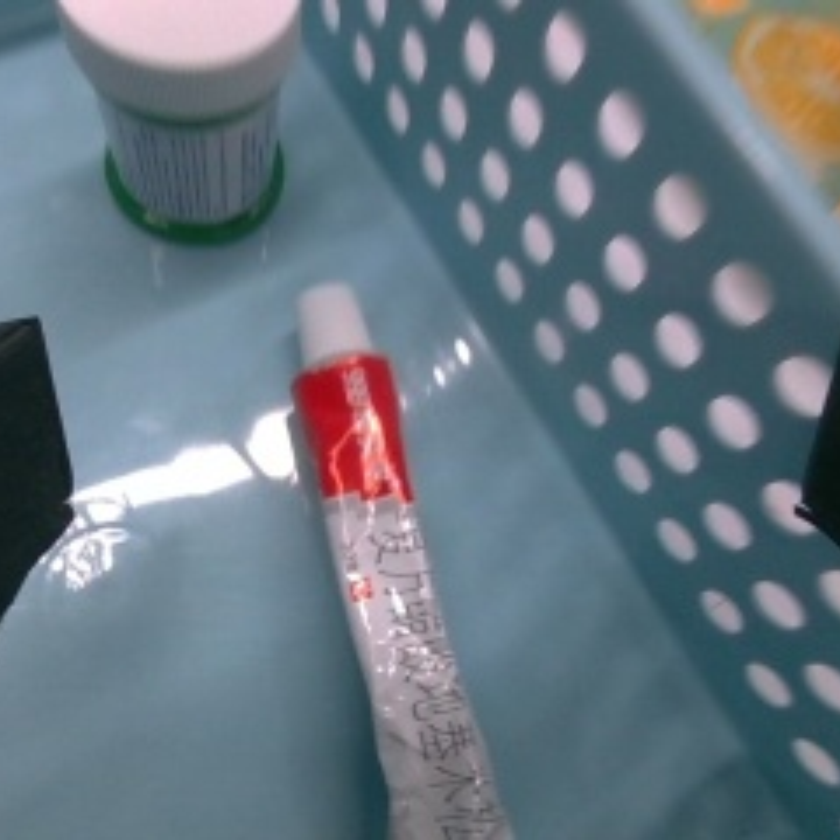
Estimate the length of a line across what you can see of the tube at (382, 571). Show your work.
True size ≈ 1.6 cm
Edge pixels: (340, 582), (428, 560)
Size in pixels = √((428 − 340)² + (582 − 560)²) = 91 px
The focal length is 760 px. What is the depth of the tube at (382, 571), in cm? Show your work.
Depth = focal length × true size / size in pixels = 760 × 1.6 / 91 = 13.4 cm
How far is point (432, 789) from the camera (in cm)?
12.2
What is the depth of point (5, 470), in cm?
7.4
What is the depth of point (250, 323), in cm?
16.5
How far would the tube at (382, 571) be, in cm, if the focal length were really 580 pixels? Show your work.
Depth = focal length × true size / size in pixels = 580 × 1.6 / 91 = 10.2 cm
